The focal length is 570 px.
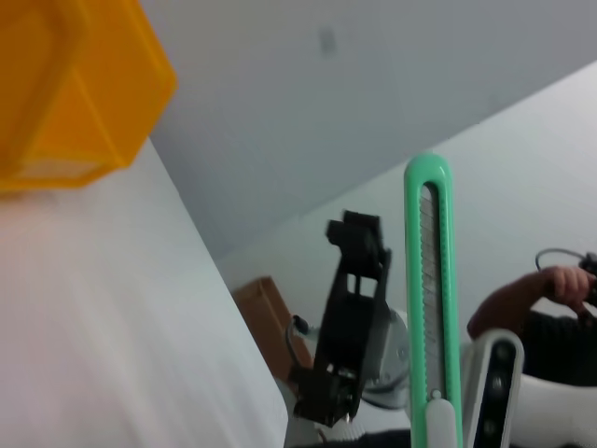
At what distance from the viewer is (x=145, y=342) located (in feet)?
1.476

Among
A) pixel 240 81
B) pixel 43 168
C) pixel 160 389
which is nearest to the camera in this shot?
pixel 43 168

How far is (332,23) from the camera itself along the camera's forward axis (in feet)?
2.516

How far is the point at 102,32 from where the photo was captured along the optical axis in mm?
389

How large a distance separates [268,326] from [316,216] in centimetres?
58.6

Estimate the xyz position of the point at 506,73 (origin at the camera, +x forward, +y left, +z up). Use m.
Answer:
(0.805, -0.302, 0.216)

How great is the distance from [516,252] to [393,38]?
2.026 metres

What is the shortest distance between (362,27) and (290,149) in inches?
7.53

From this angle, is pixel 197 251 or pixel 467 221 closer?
pixel 197 251

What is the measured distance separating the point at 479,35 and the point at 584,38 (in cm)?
15.2

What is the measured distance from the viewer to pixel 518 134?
240.4 centimetres

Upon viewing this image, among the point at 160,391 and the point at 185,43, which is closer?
the point at 160,391

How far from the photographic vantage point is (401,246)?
2.644m

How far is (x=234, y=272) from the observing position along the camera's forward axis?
8.959ft

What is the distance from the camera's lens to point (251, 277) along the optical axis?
274.9 cm

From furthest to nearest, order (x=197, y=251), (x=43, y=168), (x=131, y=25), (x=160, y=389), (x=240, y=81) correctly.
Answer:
(x=240, y=81)
(x=197, y=251)
(x=160, y=389)
(x=131, y=25)
(x=43, y=168)

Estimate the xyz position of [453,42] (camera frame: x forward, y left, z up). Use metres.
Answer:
(0.784, -0.221, 0.252)

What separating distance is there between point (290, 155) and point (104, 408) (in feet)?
1.731

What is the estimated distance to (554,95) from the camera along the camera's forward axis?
235.9 cm

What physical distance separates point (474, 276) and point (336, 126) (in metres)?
2.002

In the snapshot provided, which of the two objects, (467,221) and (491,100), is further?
(467,221)

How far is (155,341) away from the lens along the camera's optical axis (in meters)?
0.464

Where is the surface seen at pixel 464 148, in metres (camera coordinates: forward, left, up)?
(2.433, -0.733, 0.332)
